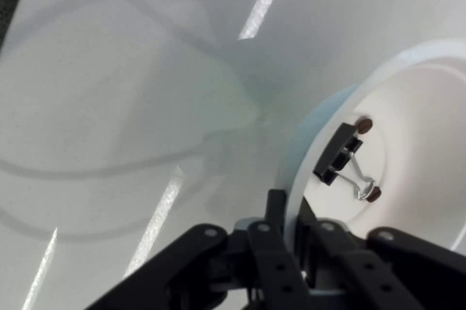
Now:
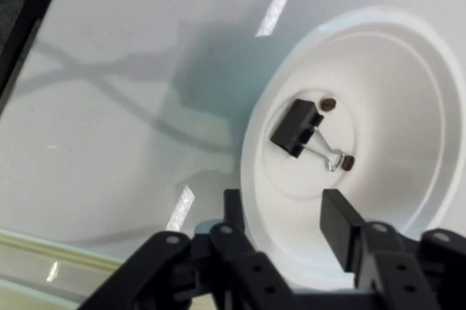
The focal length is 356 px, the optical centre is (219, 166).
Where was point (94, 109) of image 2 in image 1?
out of view
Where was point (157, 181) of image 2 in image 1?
[67, 308]
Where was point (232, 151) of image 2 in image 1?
hidden
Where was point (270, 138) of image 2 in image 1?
hidden
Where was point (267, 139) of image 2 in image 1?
hidden
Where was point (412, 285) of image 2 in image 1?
on the gripper
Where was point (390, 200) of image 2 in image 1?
hidden
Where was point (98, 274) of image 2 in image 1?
out of view
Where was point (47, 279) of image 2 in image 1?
out of view
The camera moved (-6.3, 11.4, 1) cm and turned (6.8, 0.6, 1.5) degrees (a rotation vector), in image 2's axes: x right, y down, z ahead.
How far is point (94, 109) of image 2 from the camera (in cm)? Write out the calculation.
Same point in image 1: out of view, so can't triangulate
Estimated depth ≈ 18.8 cm
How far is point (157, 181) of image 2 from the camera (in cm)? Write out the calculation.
Same point in image 1: (67, 308)
Lens distortion: small
Corrected for the turn = (67, 308) rotated by (-6.8, -0.6, -1.5) degrees = (58, 365)
Shift in y = 365 - 181 = 184 px
Pixels from centre = 365 - 166 = 199 px
Depth = (focal length * move down - pixels from centre * move ahead) / shift = (356 * 11.4 - 199 * 1) / 184 = (4058.4 - 199) / 184 = 3859.4 / 184 = 21.0 cm
